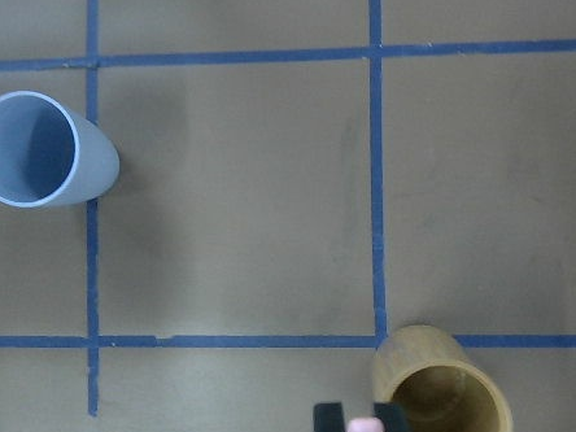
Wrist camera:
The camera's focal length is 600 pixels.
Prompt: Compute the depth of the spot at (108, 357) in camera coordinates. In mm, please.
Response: 519

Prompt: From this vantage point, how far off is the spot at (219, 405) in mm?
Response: 507

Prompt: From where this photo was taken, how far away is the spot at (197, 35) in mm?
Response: 513

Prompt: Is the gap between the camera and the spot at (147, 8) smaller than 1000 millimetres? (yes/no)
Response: Yes.

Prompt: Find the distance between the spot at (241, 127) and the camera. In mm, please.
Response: 507

